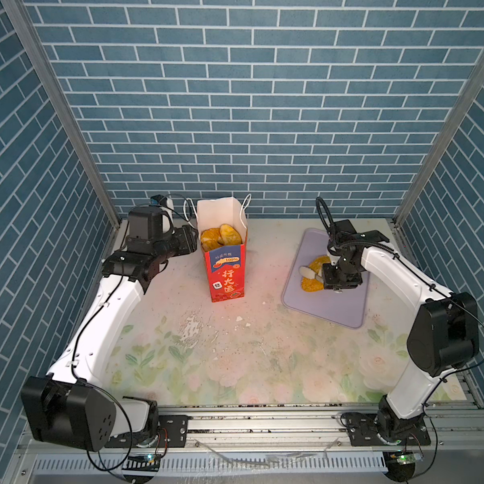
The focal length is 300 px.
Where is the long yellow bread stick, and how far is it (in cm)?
(228, 236), 98.7 cm
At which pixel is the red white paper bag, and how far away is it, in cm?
(221, 224), 102.8 cm
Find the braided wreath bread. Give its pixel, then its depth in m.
(209, 242), 0.968 m
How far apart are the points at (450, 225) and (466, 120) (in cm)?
32.4
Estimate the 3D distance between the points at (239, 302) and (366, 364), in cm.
42.6
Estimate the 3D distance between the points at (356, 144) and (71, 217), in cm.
98.8
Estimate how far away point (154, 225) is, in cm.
58.9
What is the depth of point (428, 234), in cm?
109.5
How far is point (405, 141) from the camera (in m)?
1.015
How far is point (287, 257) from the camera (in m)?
1.113
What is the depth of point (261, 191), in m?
1.180
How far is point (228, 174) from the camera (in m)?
1.110
